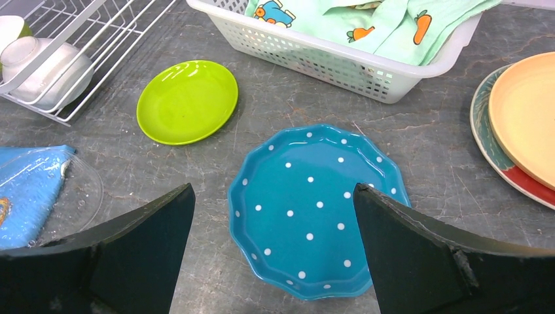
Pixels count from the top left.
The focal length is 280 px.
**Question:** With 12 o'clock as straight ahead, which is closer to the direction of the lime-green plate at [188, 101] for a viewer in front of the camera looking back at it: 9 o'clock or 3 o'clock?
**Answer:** 3 o'clock

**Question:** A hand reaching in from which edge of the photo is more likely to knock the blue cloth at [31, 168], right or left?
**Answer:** Left

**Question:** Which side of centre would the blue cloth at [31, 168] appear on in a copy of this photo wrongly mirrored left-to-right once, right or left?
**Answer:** Right

